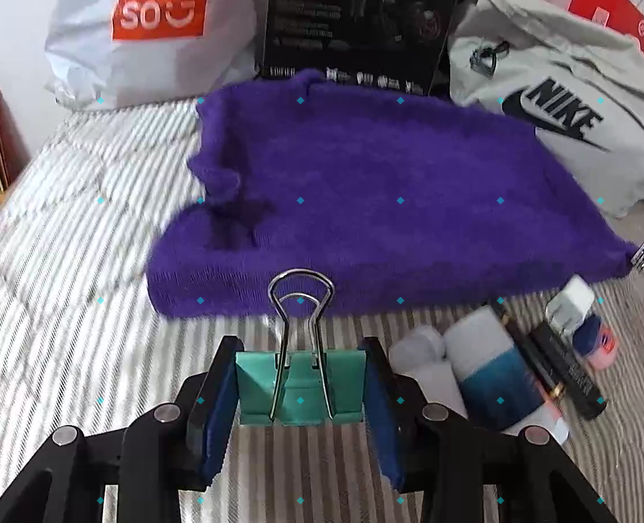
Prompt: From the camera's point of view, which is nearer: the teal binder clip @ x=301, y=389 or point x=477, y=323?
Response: the teal binder clip @ x=301, y=389

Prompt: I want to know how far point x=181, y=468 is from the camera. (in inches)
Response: 2.4 in

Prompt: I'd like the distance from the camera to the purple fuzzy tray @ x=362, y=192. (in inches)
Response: 10.0 in

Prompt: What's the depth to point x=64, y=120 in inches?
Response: 11.4 in

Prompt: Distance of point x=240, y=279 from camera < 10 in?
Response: yes

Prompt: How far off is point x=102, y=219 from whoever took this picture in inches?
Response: 8.3 in

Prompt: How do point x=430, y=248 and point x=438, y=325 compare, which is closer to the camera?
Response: point x=438, y=325

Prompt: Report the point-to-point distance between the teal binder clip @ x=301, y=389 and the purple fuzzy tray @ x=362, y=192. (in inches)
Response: 7.1 in

